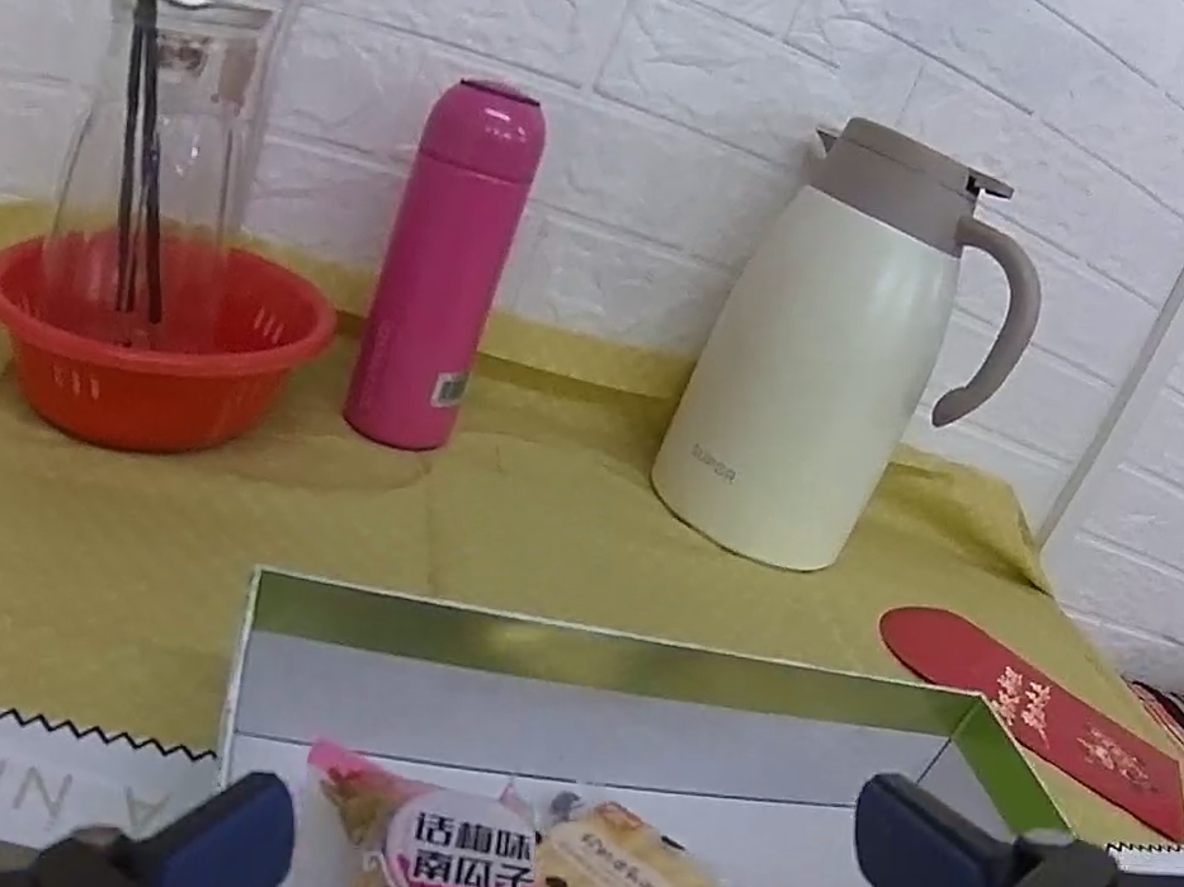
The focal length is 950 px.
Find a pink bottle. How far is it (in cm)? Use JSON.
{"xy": [485, 131], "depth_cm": 42.4}
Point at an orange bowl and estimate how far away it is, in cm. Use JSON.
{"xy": [265, 320], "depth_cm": 48.1}
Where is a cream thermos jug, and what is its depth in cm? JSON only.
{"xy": [816, 366], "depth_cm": 49.6}
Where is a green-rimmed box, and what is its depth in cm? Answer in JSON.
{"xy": [745, 755], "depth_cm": 33.8}
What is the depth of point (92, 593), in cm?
31.7
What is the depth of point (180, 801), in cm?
26.0
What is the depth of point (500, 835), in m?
0.237
